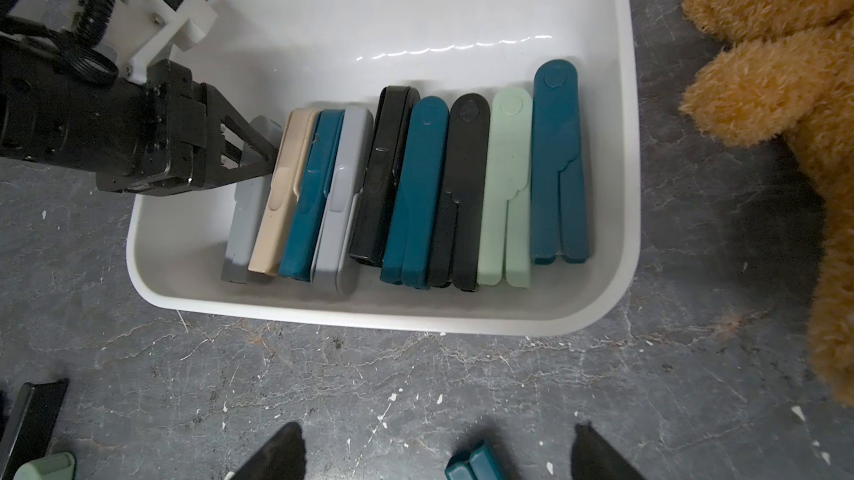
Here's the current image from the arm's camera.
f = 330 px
### Gust hitting the brown teddy bear at <819, 76> on its centre-facing side: would it move left or right in the photo? Format: JSON
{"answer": "right"}

### Which side of the image is free of the brown teddy bear at <819, 76>, right or left? Format: JSON
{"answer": "left"}

